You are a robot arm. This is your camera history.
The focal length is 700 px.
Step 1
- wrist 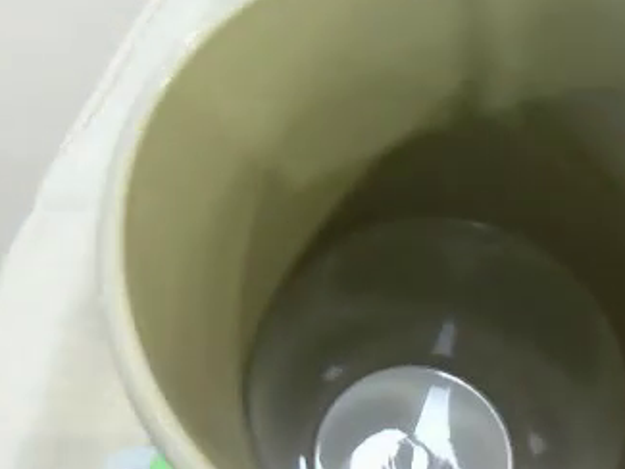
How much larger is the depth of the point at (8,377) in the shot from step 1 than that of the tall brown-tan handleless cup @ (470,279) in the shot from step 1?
Around 8.3 cm.
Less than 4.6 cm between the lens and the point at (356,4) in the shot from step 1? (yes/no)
No.
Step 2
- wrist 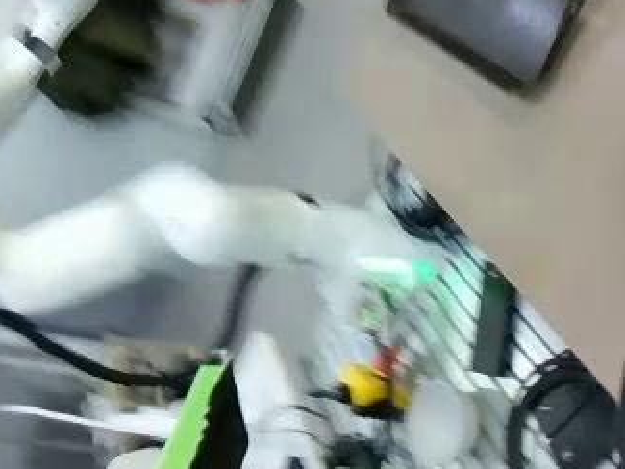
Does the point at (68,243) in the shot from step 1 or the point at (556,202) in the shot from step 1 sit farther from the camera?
The point at (68,243) in the shot from step 1.
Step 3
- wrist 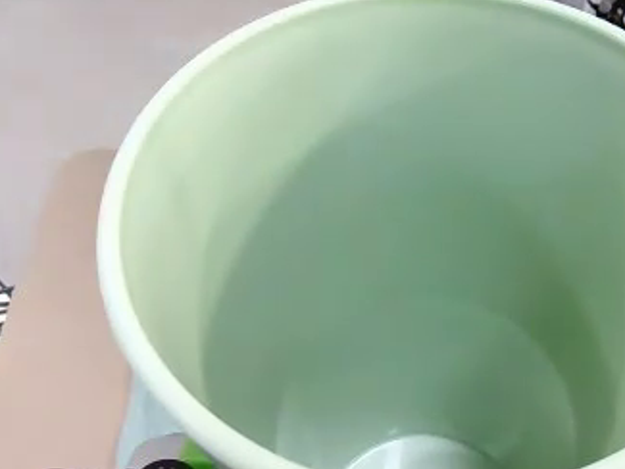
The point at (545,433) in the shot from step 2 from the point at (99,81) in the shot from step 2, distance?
Around 376.3 cm.
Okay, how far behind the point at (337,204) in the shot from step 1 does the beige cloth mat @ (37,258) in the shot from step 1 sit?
Around 11.5 cm.
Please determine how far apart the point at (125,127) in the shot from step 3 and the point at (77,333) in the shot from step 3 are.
Around 155.1 cm.
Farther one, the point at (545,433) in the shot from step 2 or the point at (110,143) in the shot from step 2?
The point at (110,143) in the shot from step 2.
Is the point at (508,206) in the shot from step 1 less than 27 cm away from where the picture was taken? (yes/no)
Yes.
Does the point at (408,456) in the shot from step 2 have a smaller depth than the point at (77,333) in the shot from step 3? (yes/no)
No.
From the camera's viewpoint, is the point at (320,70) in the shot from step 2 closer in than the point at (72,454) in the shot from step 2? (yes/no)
Yes.
